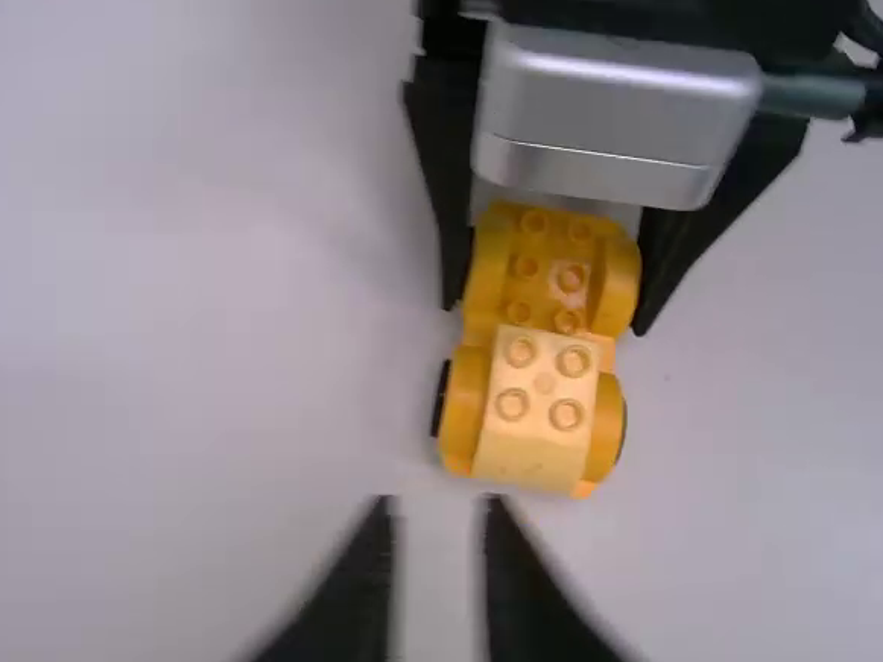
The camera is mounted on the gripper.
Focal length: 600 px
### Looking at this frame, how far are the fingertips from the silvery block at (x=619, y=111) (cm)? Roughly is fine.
Around 8 cm

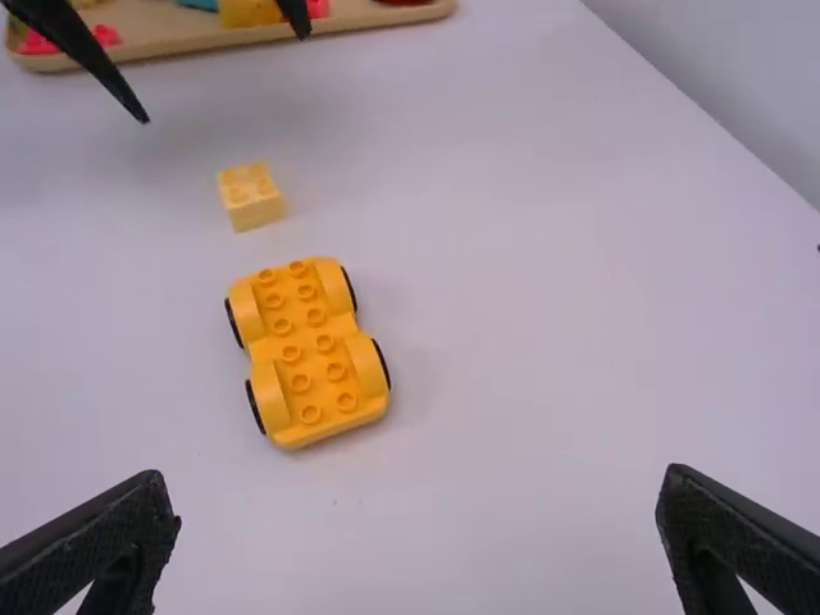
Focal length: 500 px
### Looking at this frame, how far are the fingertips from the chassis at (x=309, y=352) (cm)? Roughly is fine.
Around 15 cm

